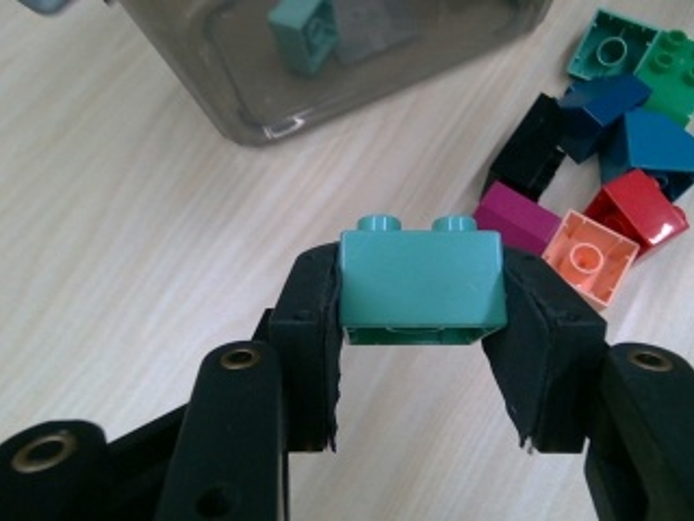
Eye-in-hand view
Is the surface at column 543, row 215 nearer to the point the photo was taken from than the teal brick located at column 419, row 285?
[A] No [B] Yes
A

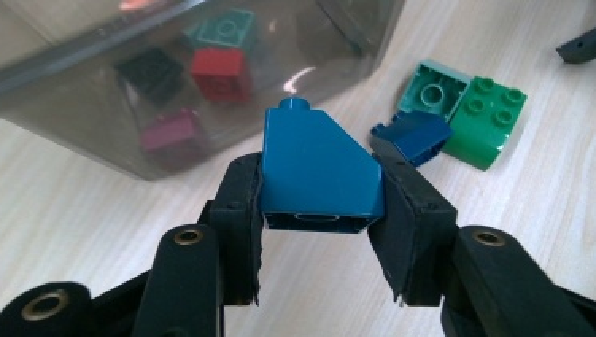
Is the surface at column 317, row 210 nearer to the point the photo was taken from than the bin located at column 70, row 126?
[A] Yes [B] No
A

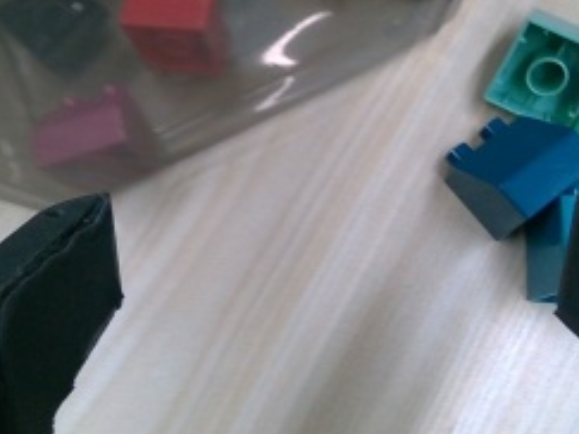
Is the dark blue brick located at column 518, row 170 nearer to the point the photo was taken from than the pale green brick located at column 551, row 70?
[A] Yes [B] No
A

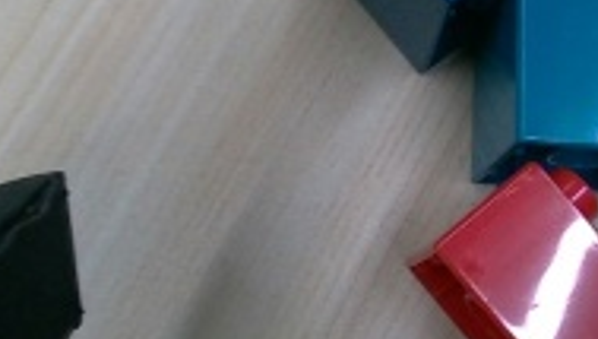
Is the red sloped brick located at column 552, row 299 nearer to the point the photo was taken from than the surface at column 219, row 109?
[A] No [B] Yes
B

